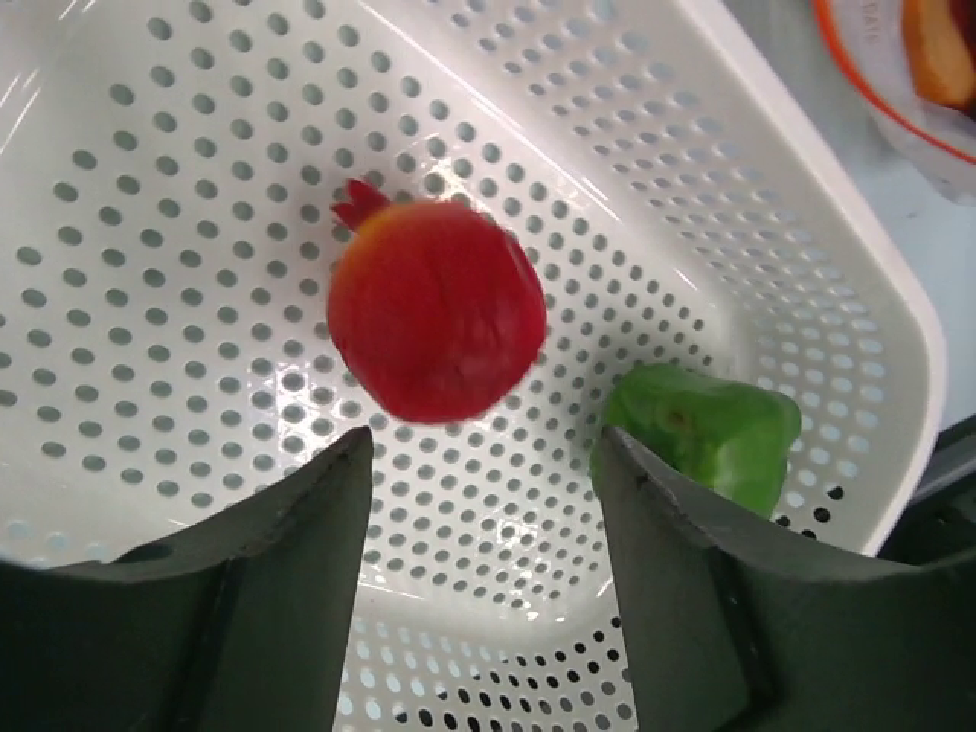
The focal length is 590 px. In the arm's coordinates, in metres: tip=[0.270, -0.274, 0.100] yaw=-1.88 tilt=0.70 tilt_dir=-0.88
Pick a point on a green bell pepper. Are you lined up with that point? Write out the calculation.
Green bell pepper: pixel (705, 432)
Spot straight below the gripper: (403, 359)
Error right in the picture ≈ 0.094 m
Error up in the picture ≈ -0.026 m
Picture right, in the arm's axes = (cos(yaw), sin(yaw)) = (cos(-1.88), sin(-1.88)) = (-0.304, -0.953)
Picture up, in the arm's axes = (-sin(yaw), cos(yaw)) = (0.953, -0.304)
Move = error right × picture right + error up × picture up = 0.094 × (-0.304, -0.953) + (-0.026) × (0.953, -0.304) = (-0.053, -0.082) m
Target = tip + move = (0.270, -0.274) + (-0.053, -0.082) = (0.217, -0.356) m
Distance to move = √((-0.053)² + (-0.082)²) = 0.098 m
Lined up (within 0.02 m)? 0.098 ≥ 0.02, so no
